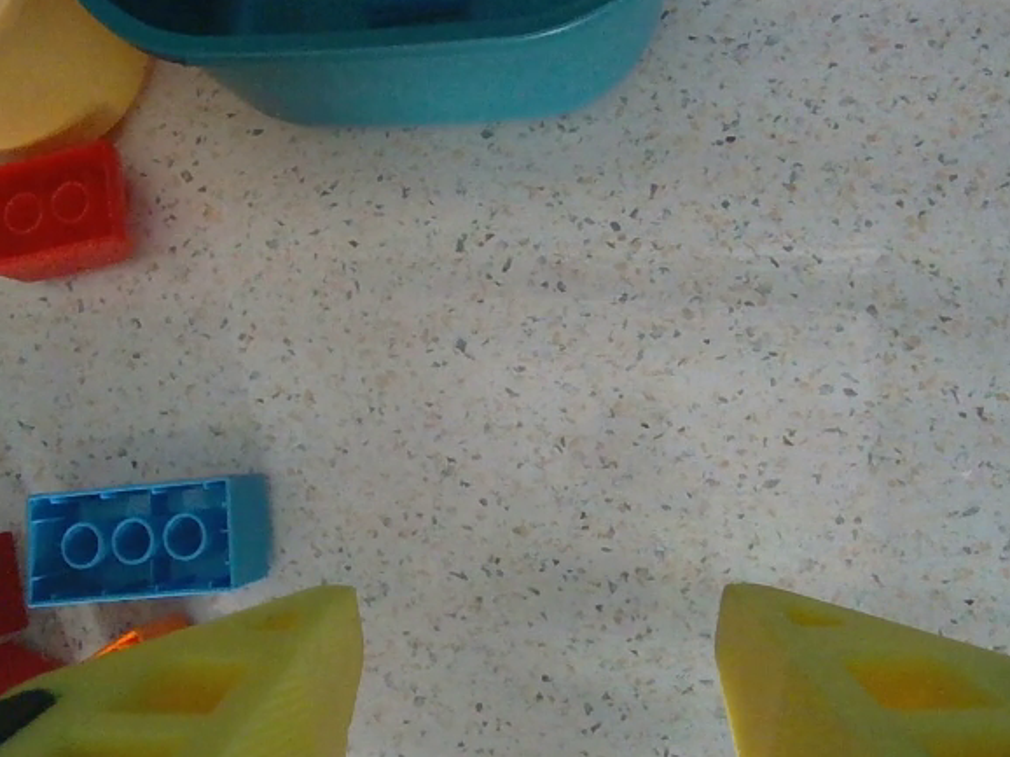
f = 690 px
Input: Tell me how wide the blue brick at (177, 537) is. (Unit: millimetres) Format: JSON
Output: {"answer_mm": 31}
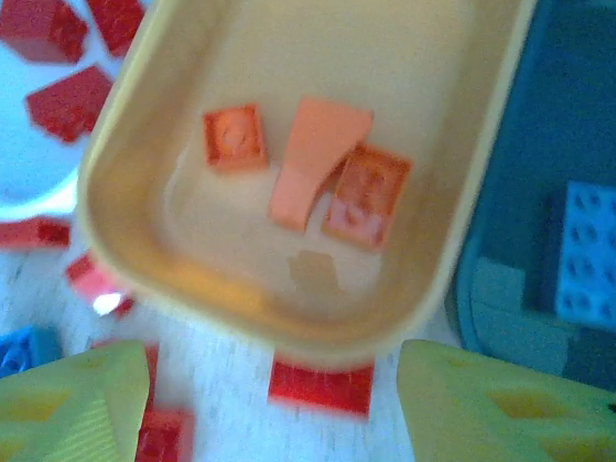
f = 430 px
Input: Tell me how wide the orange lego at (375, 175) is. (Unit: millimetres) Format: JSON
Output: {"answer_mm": 31}
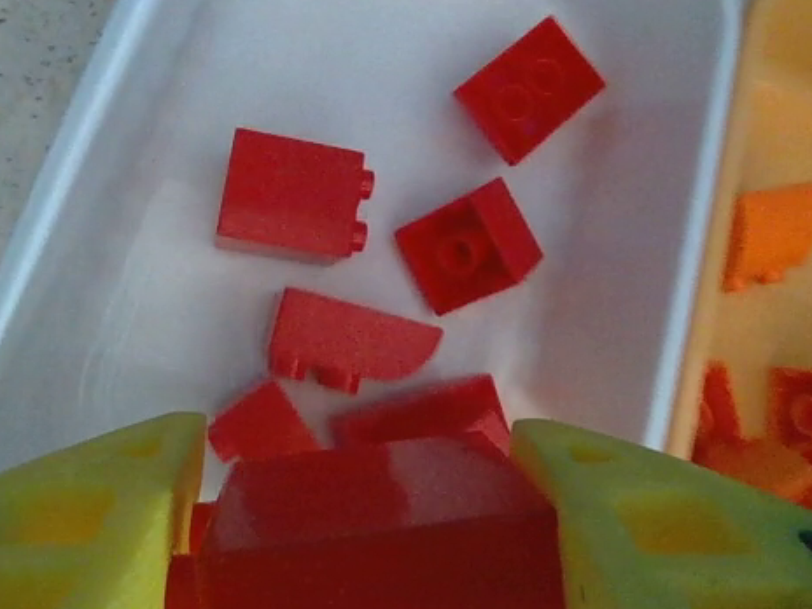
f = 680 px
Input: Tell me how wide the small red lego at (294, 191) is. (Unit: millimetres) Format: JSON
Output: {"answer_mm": 39}
